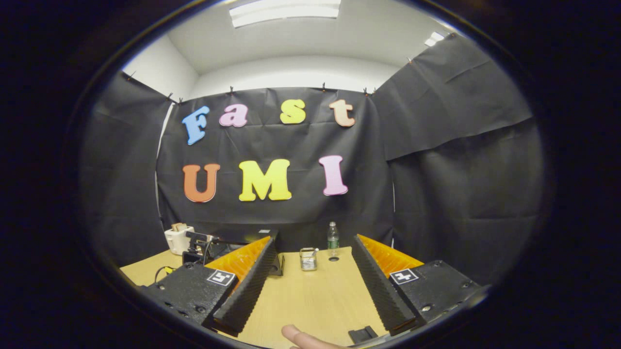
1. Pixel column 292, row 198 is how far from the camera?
101.0 cm.
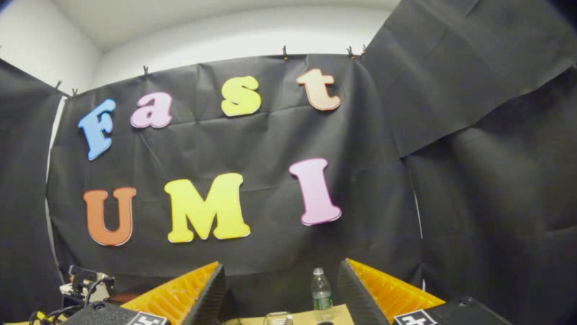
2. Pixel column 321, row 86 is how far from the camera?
118.7 cm.
